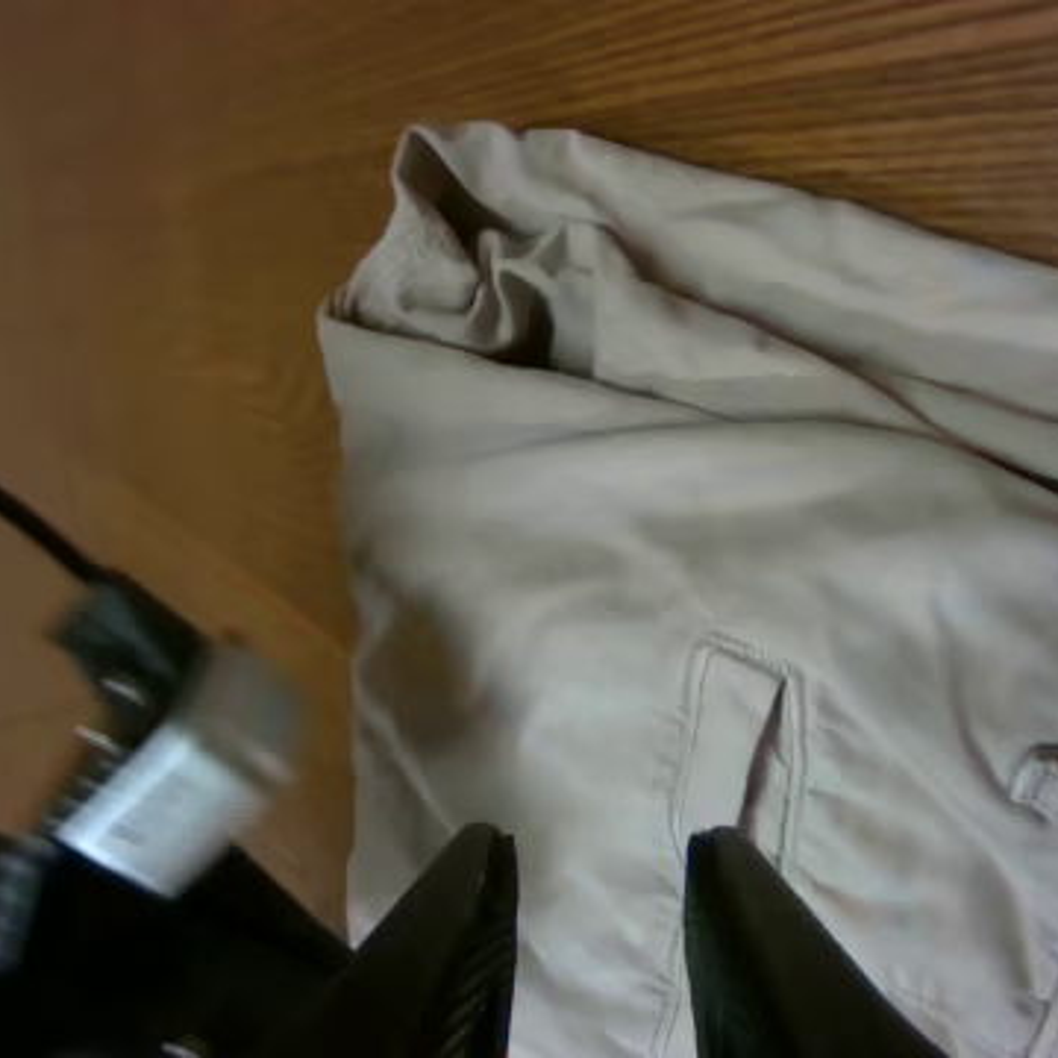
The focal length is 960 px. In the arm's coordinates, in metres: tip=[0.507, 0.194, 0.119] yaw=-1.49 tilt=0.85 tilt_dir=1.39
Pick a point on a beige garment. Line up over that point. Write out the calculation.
Beige garment: pixel (844, 539)
Going straight down, the gripper lands at: (1026, 649)
Error right in the image ≈ -0.034 m
Error up in the image ≈ 0.014 m
Image right, in the arm's axes = (cos(yaw), sin(yaw)) = (cos(-1.49), sin(-1.49)) = (0.081, -0.997)
Image up, in the arm's axes = (-sin(yaw), cos(yaw)) = (0.997, 0.081)
Move = error right · image right + error up · image up = -0.034 · (0.081, -0.997) + 0.014 · (0.997, 0.081) = (0.011, 0.035) m
Target = tip + move = (0.507, 0.194) + (0.011, 0.035) = (0.518, 0.229) m
Distance to move = √(0.011² + 0.035²) = 0.037 m
Lined up already (within 0.02 m)? 0.037 ≥ 0.02, so no
